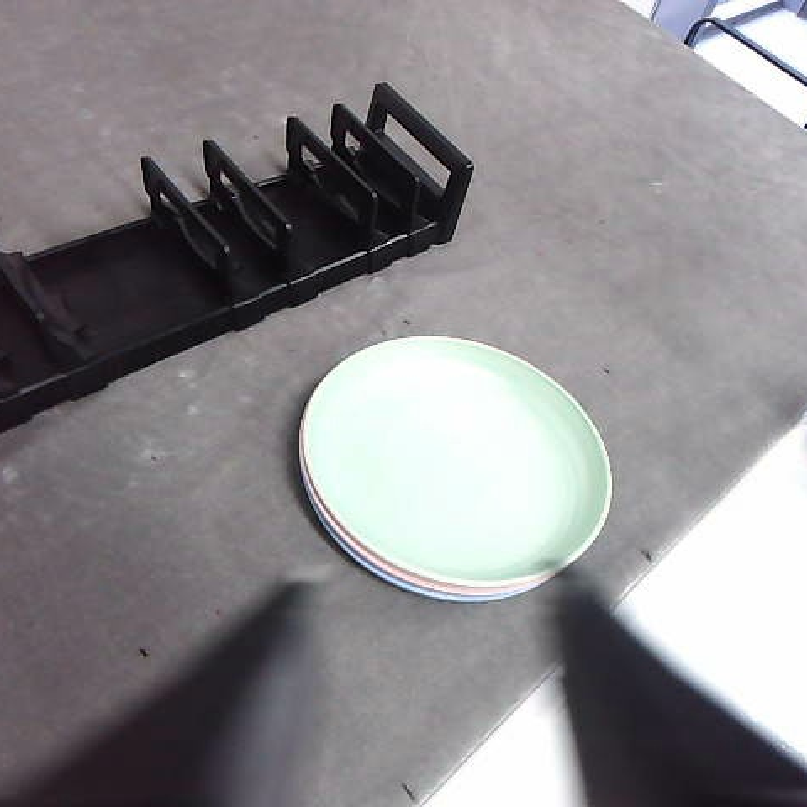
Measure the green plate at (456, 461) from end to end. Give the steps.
Physical span ≈ 20.7 cm
Opposite edges: (315, 390), (597, 532)
Span in the image = sqrt((597 - 315)^2 + (532 - 390)^2) = 316 px
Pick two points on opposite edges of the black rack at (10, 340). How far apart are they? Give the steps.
Physical span ≈ 13.2 cm
Opposite edges: (143, 159), (218, 334)
Span in the image = sqrt((218 - 143)^2 + (334 - 159)^2) = 190 px
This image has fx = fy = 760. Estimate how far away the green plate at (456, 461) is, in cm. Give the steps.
Distance = focal length * physical span / span in the image = 760 * 20.7 / 316 = 49.8 cm
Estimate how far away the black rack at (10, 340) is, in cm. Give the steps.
Distance = focal length * physical span / span in the image = 760 * 13.2 / 190 = 52.8 cm
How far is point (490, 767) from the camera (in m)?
0.422
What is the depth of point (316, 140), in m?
0.583
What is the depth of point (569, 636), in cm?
9.5
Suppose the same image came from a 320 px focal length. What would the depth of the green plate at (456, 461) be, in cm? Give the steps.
Distance = focal length * physical span / span in the image = 320 * 20.7 / 316 = 21.0 cm
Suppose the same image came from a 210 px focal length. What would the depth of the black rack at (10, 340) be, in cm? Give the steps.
Distance = focal length * physical span / span in the image = 210 * 13.2 / 190 = 14.6 cm
